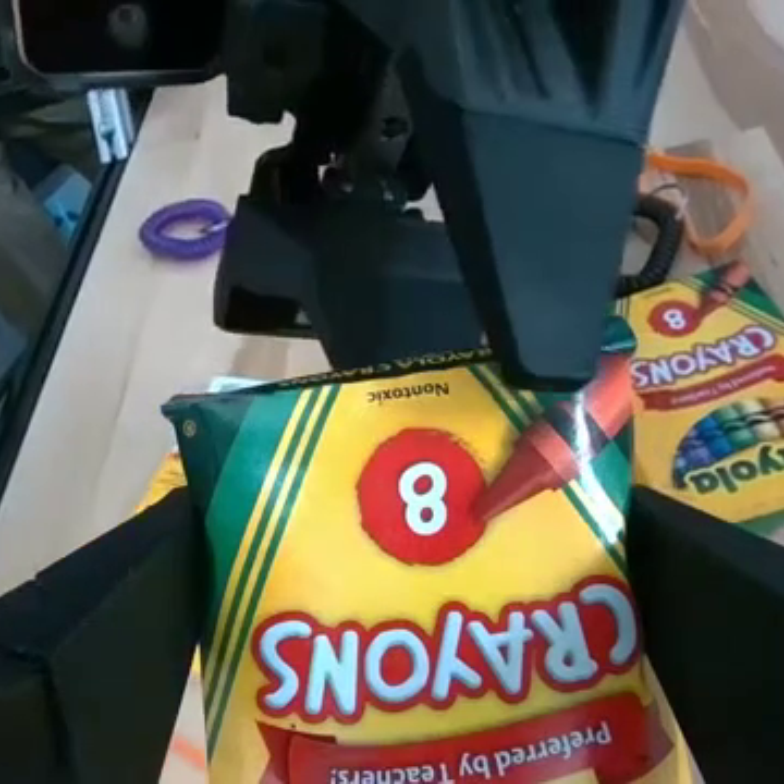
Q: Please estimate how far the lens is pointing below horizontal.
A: 51 deg
